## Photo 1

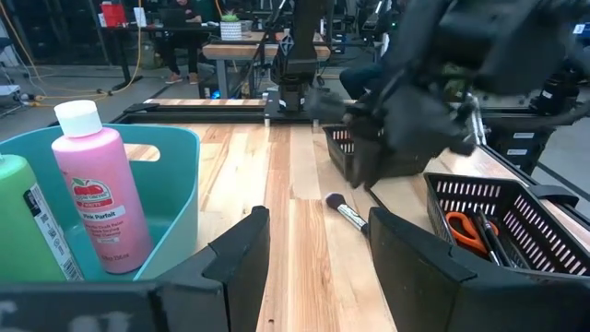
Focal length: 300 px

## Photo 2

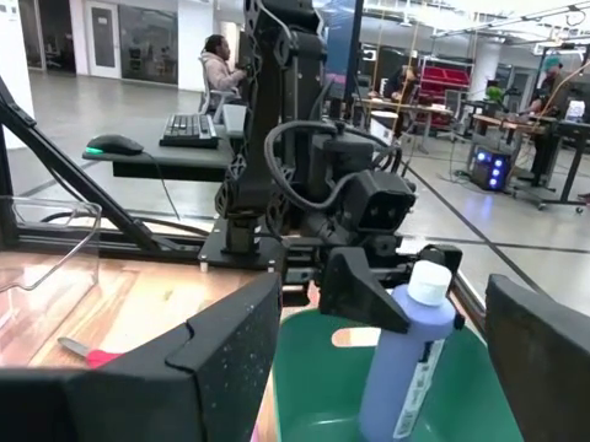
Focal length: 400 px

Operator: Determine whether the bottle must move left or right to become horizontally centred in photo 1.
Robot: right
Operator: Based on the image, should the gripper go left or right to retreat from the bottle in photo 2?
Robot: left
